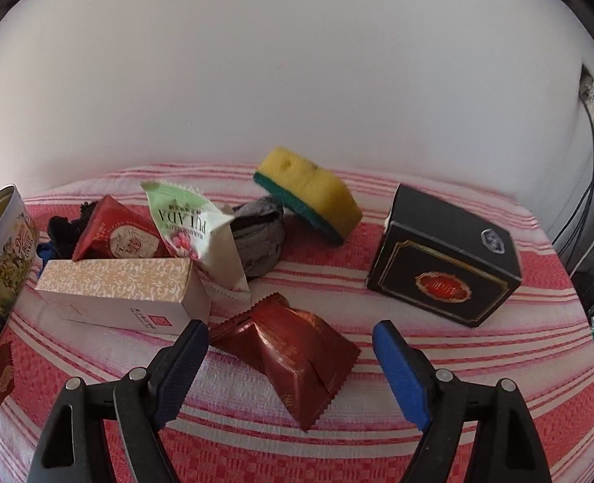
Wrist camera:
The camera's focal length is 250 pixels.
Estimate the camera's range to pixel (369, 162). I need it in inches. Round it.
11 in.

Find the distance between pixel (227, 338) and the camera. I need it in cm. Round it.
11 cm.

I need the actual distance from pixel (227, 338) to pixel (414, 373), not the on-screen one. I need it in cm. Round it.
8 cm.

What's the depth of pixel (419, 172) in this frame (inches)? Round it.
11 in.

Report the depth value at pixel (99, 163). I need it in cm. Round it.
26 cm.

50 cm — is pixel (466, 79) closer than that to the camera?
Yes.

